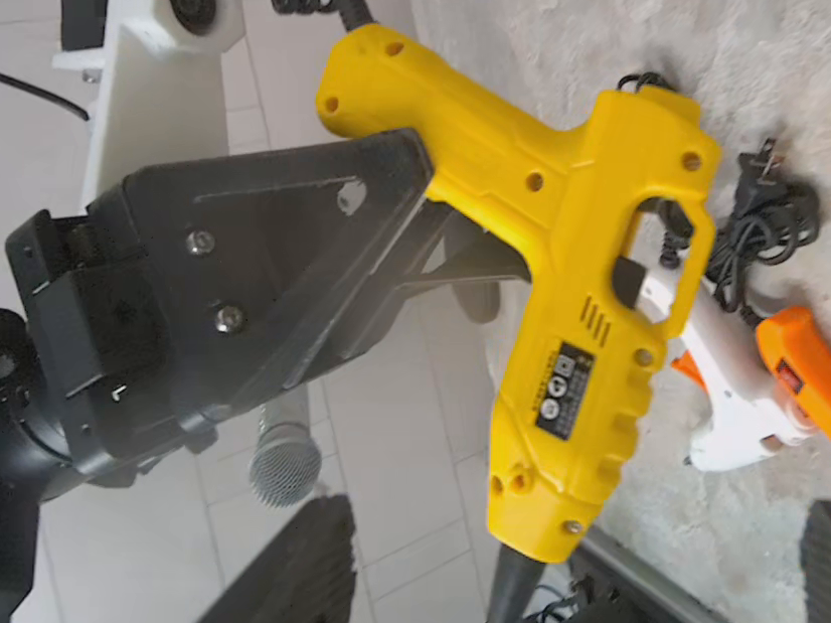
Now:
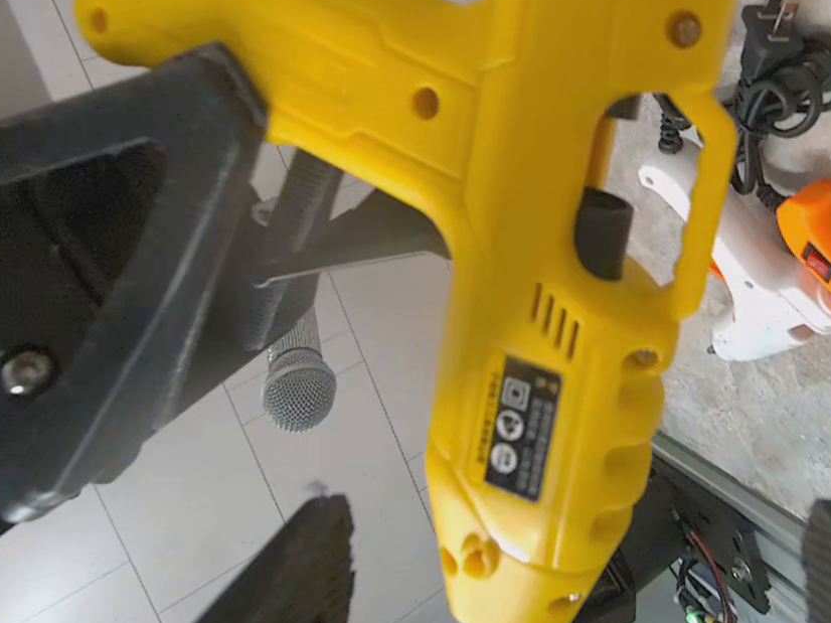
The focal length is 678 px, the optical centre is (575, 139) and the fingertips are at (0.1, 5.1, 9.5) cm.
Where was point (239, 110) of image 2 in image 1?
[419, 169]
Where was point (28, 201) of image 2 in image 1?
[257, 207]
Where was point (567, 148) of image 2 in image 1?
[615, 219]
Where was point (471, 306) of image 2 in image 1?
[544, 306]
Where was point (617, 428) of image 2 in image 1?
[623, 399]
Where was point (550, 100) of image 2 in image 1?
[610, 190]
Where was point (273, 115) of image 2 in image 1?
[435, 176]
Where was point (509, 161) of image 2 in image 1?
[580, 222]
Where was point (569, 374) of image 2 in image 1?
[600, 356]
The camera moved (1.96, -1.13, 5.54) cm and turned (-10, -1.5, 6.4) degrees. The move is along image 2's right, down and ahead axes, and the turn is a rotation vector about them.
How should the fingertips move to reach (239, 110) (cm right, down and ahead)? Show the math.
In image 1: (419, 169)
Lens distortion: small
Without the rotation = (419, 169) rotated by (10, 1.5, -6.4) degrees = (434, 67)
Disparity in x = 434 − 239 = 195 px
Pixels from centre = 434 − 575 = -141 px
Depth = (focal length × move right − pixels from centre × move ahead) ÷ disparity = (678 × 1.96 − (-141) × 5.54) ÷ 195 = (1328.88 − (-781.14)) ÷ 195 = 2110.02 ÷ 195 = 10.8 cm
Right of the camera = (x − centre x) × depth ÷ focal length = (239 − 575) × 10.8 ÷ 678 = -5.4 cm
Down from the camera = (y − centre y) × depth ÷ focal length = (110 − 139) × 10.8 ÷ 678 = -0.5 cm
From the fingertips = (right, down, depth) − fingertips = (-5.4, -0.5, 10.8) − (0.1, 5.1, 9.5) = (-5.5, -5.6, 1.3) cm
Would the fingertips close on that exact spot? no
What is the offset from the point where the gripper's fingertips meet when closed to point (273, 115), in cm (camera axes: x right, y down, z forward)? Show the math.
In image 1: (435, 176)
Lens distortion: small
Without the rotation = (435, 176) rotated by (10, 1.5, -6.4) degrees = (451, 72)
Disparity in x = 451 − 273 = 178 px
Pixels from centre = 451 − 575 = -124 px
Depth = (focal length × move right − pixels from centre × move ahead) ÷ disparity = (678 × 1.96 − (-124) × 5.54) ÷ 178 = (1328.88 − (-686.96)) ÷ 178 = 2015.84 ÷ 178 = 11.3 cm
Right of the camera = (x − centre x) × depth ÷ focal length = (273 − 575) × 11.3 ÷ 678 = -5.0 cm
Down from the camera = (y − centre y) × depth ÷ focal length = (115 − 139) × 11.3 ÷ 678 = -0.4 cm
From the fingertips = (right, down, depth) − fingertips = (-5.0, -0.4, 11.3) − (0.1, 5.1, 9.5) = (-5.1, -5.5, 1.8) cm
Would the fingertips close on that exact spot? no
